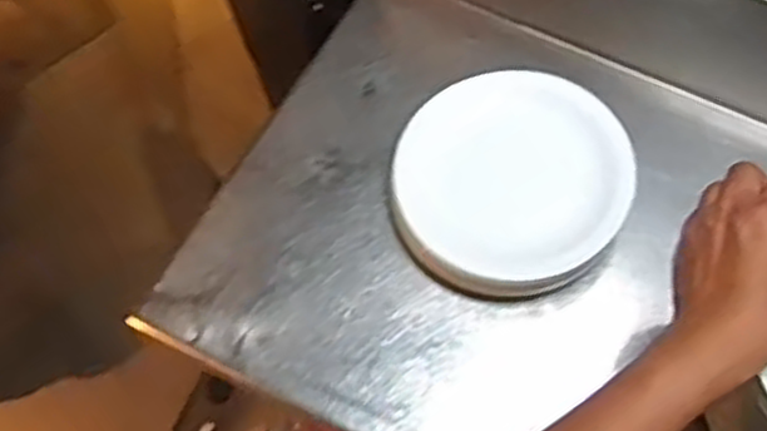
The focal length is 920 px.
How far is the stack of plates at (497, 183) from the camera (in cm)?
75.2
